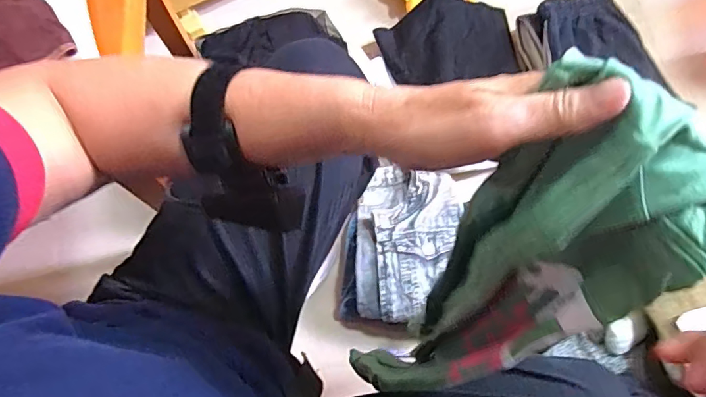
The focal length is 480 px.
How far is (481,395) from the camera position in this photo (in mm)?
435

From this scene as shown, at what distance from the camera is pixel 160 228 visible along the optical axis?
0.489m

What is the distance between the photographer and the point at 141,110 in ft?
1.008

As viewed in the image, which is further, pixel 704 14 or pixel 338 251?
pixel 704 14

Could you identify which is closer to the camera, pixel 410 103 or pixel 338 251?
pixel 410 103

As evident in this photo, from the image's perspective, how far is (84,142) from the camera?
1.046 ft

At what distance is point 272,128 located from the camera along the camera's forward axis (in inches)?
11.27

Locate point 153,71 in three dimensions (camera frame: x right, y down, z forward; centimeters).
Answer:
(-11.9, -7.5, 30.9)

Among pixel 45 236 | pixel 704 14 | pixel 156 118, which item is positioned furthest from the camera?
pixel 704 14

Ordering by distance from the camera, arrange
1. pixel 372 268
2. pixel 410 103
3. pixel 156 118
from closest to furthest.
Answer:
pixel 410 103, pixel 156 118, pixel 372 268

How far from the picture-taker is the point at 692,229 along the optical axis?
0.704ft

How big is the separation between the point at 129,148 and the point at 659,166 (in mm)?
300

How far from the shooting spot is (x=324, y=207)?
1.624ft

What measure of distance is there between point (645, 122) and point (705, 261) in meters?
0.077

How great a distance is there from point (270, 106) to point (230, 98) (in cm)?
2.6

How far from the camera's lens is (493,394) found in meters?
0.433

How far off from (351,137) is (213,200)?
12.4cm

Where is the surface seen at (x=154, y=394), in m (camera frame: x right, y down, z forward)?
(-0.112, 0.113, 0.278)

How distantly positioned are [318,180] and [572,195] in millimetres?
292

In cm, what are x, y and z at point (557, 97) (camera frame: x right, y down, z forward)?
(9.5, -4.7, 22.1)

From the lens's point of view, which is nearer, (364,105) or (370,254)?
(364,105)

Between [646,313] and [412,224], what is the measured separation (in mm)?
363

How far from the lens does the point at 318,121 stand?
275 mm
